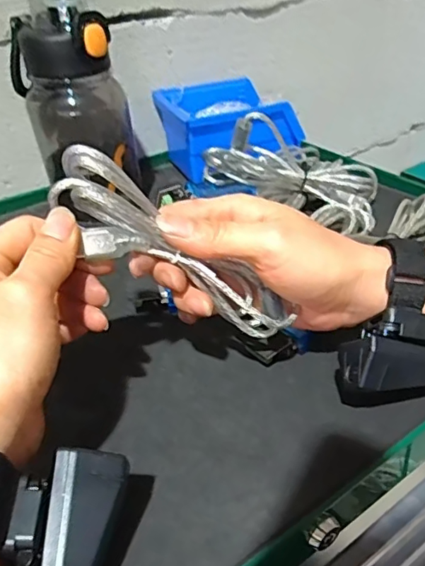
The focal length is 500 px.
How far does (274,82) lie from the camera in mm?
735

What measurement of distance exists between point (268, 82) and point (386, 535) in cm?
57.8

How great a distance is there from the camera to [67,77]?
19.91 inches

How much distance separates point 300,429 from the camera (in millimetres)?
283

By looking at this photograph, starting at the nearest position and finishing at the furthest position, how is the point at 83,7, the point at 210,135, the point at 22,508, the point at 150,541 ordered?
1. the point at 22,508
2. the point at 150,541
3. the point at 83,7
4. the point at 210,135

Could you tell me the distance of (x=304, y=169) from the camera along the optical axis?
52.0 centimetres

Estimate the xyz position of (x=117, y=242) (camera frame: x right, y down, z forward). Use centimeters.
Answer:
(-4.8, -1.6, 28.4)

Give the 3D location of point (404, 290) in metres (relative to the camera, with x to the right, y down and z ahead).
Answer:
(0.112, 0.007, 0.290)

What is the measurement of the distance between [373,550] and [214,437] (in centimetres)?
20.3

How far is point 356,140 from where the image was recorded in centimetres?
87.1

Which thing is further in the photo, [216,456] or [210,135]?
[210,135]

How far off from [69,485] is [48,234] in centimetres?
12.3

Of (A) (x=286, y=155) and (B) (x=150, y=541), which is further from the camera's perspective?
(A) (x=286, y=155)

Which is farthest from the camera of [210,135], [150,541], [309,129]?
[309,129]

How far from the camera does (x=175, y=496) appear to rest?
9.80 inches

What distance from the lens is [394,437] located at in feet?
0.901

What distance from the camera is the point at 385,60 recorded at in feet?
2.779

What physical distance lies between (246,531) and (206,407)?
0.093 meters

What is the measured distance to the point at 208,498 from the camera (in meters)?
0.246

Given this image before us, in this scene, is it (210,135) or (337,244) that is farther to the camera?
(210,135)

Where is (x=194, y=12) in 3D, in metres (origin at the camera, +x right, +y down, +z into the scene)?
(-0.012, -0.272, 0.643)

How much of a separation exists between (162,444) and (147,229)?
0.388 ft

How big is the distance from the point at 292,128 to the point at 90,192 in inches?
15.00
